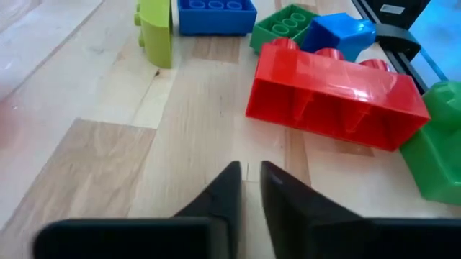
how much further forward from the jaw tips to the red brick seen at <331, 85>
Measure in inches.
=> 1.3 inches
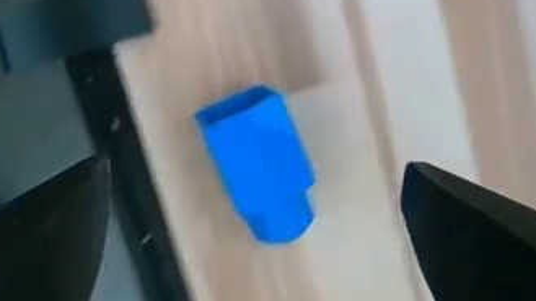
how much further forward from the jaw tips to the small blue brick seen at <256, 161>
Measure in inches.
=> 3.0 inches
